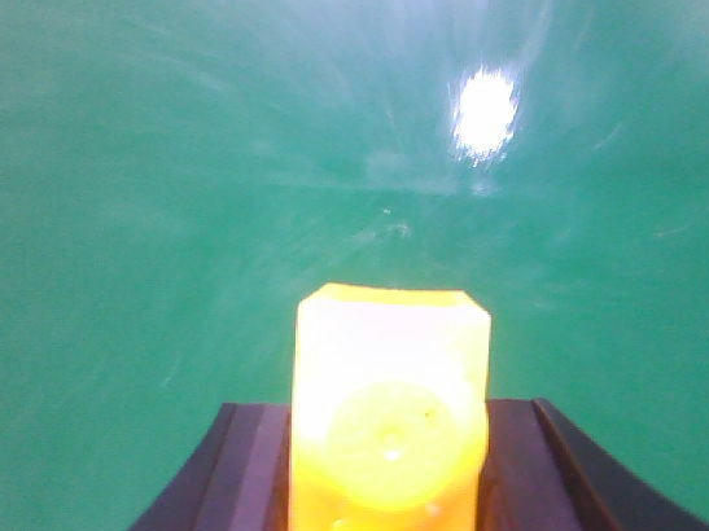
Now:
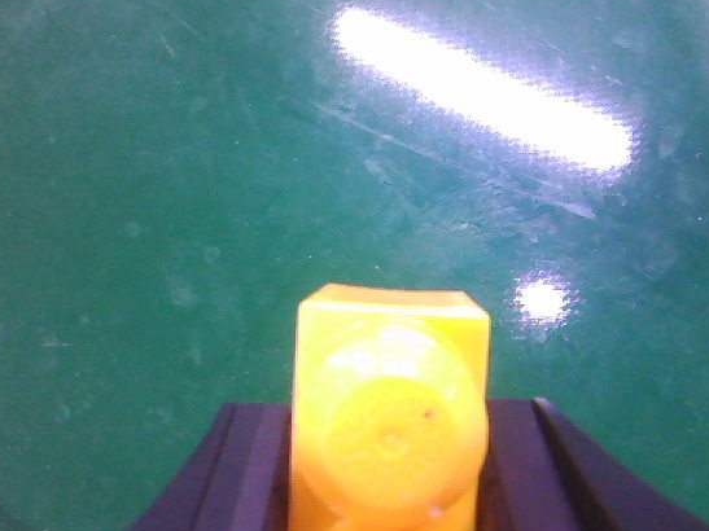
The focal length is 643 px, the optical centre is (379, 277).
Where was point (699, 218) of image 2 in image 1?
[589, 134]
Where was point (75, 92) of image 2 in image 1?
out of view
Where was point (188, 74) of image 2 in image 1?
out of view
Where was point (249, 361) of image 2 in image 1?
[64, 492]
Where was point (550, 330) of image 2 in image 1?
hidden
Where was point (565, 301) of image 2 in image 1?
hidden
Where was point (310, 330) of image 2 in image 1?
moved
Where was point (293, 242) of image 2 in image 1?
[74, 318]
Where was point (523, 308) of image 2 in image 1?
hidden
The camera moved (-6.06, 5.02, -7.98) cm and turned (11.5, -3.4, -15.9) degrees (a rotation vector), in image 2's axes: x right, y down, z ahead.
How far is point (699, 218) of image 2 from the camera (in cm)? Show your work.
Same point in image 1: (589, 134)
Lens distortion: small
With the camera's turn undone = (589, 134) rotated by (-11.5, 3.4, 15.9) degrees = (642, 330)
Shift in y = 330 - 218 = 112 px
Pixels from centre = 330 - 277 = 53 px
Depth = (focal length * move down - pixels from centre * move ahead) / shift = (643 * 5.02 - 53 * (-7.98)) / 112 = (3227.86 - (-422.94)) / 112 = 3650.8 / 112 = 32.6 cm
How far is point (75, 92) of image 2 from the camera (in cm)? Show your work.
Same point in image 1: out of view, so can't triangulate
Depth ≈ 33.9 cm
